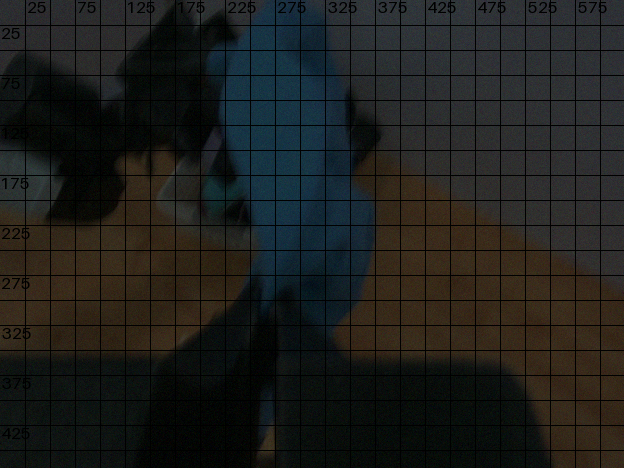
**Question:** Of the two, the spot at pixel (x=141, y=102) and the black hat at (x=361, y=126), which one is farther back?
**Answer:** the black hat at (x=361, y=126)

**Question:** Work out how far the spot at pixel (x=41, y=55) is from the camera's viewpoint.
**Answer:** 0.694 m

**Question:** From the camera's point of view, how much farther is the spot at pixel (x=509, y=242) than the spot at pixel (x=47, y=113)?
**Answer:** 0.382 m

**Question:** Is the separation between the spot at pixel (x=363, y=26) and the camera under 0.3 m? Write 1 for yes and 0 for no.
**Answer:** 0

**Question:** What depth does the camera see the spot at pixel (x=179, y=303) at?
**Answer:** 0.596 m

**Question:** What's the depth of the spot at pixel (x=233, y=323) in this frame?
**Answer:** 0.097 m

